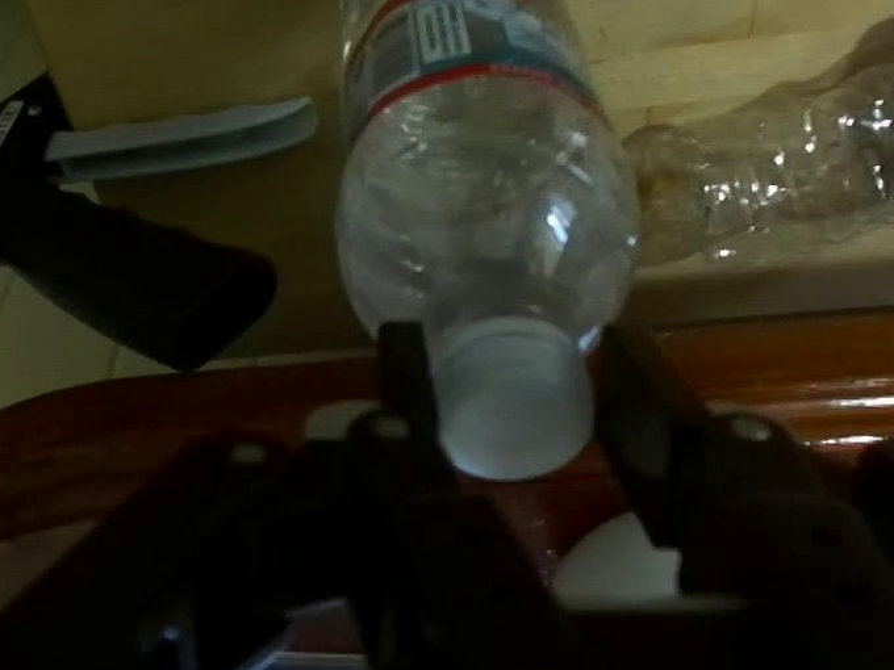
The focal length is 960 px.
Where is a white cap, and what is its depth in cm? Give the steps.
Location: (510, 377)
Edges: (503, 316), (524, 478)
Span in the image = √((524 − 503)² + (478 − 316)²) = 163 px
Real span ≈ 2.8 cm
Distance from the camera = focal length × real span / span in the image = 960 × 2.8 / 163 = 16.5 cm
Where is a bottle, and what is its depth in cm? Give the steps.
Location: (487, 196)
Edges: (346, 164), (628, 172)
Span in the image = √((628 − 346)² + (172 − 164)²) = 282 px
Real span ≈ 5.5 cm
Distance from the camera = focal length × real span / span in the image = 960 × 5.5 / 282 = 18.7 cm
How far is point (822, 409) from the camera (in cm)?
23.9
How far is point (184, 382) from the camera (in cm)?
26.8
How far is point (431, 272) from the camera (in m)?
0.181
